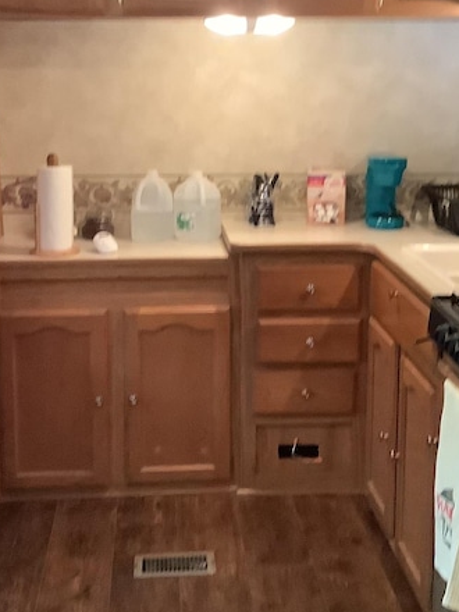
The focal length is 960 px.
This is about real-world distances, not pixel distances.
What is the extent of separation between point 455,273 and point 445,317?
0.61 m

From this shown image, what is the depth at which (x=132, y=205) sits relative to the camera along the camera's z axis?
3688mm

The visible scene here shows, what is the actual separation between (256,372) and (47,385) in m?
0.75

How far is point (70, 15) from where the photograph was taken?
313 cm

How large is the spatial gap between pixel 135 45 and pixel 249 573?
1961 mm

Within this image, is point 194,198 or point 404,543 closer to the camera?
point 404,543

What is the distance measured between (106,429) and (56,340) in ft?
1.25

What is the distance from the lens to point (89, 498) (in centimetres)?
360

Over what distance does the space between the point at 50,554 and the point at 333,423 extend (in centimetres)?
109

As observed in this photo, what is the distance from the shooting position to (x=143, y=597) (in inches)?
117

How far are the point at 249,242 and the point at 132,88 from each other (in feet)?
2.69

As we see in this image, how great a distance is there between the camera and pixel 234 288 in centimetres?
344

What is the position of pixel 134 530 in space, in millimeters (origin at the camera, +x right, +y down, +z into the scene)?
(-328, 770, 3376)

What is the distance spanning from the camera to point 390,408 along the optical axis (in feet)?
10.4

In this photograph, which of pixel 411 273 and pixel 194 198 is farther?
pixel 194 198

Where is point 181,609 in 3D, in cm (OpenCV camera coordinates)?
(-14, 89, 290)

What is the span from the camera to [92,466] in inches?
140

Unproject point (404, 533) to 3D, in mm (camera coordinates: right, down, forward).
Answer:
(540, 701, 3036)

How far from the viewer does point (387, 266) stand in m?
3.17

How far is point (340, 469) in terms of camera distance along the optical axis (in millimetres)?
3601
